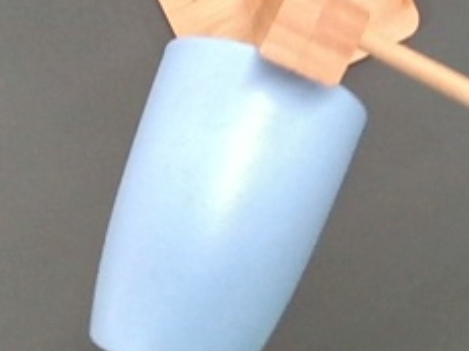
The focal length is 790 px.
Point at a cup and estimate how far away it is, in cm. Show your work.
Position in the image: (244, 145)
Endpoints: (123, 177), (312, 252)
Apparent span = sqrt((312 - 123)^2 + (252 - 177)^2) = 203 px
True span: about 6.8 cm
Distance from the camera = focal length * true span / apparent span = 790 * 6.8 / 203 = 26.5 cm
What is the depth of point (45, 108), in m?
0.581
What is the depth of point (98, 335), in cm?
26.1
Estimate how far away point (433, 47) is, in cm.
56.6
